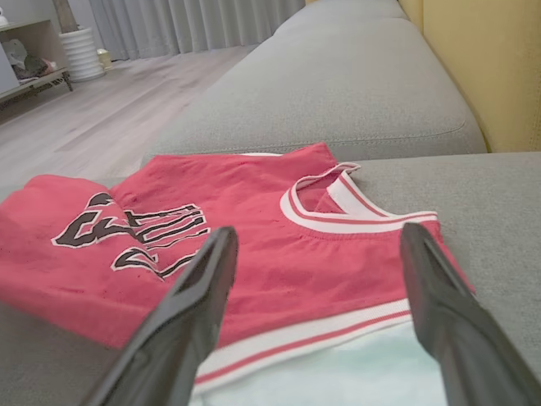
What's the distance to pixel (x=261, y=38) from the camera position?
3.641 meters.
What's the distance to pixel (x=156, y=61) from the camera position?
3.668 meters.
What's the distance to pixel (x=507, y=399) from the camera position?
0.059 meters.
